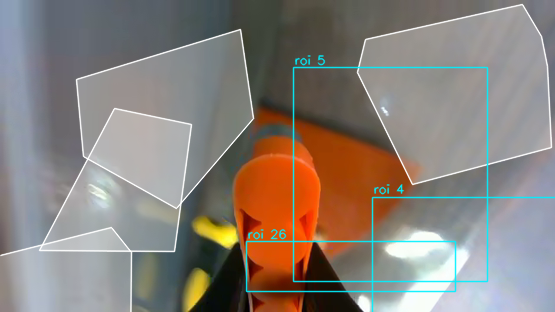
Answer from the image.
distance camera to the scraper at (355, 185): 15.0 centimeters
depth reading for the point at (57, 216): 19.3 centimeters
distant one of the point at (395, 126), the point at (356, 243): the point at (356, 243)
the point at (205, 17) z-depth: 13.2 centimeters
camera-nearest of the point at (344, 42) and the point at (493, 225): the point at (344, 42)
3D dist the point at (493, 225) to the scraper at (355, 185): 8.2 centimeters
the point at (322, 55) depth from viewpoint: 13.2 centimeters
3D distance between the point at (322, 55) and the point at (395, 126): 5.1 centimeters
